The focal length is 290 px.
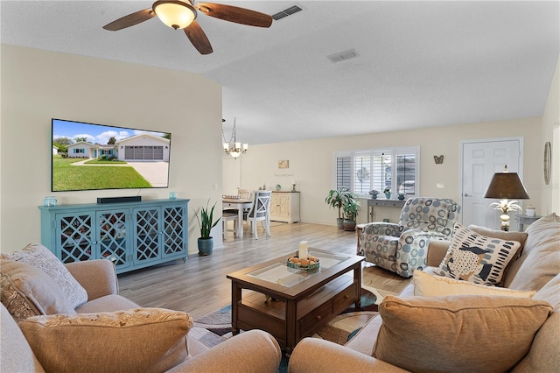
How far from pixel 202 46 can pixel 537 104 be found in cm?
535

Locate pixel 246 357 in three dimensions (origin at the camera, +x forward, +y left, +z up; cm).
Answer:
(100, 12, -60)

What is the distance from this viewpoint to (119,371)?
0.79 meters

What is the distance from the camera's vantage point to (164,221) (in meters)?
3.87

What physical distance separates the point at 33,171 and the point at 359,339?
3669mm

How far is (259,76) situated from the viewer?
172 inches

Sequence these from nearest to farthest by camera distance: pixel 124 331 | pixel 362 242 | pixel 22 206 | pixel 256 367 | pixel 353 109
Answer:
1. pixel 124 331
2. pixel 256 367
3. pixel 22 206
4. pixel 362 242
5. pixel 353 109

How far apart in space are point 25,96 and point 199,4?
95.5 inches

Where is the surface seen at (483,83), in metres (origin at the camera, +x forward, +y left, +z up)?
(4.23, -2.98, 1.51)

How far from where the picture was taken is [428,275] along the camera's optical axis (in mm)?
1229

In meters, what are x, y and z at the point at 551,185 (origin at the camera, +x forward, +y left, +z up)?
(3.66, -3.46, 0.02)

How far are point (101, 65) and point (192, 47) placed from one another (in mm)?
1197

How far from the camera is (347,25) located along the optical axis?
2980 mm

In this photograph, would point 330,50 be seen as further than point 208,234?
No

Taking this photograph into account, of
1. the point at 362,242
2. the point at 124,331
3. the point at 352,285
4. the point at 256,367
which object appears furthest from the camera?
the point at 362,242

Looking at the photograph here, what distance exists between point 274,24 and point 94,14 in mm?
1682

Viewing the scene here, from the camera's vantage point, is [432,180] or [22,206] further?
[432,180]

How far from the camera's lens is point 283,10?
106 inches

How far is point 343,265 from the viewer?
2.47m

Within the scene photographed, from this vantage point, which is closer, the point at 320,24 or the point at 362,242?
the point at 320,24

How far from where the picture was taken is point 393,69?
3.95 meters

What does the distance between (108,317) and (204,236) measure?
3785 mm

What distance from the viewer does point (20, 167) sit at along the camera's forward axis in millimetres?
3088
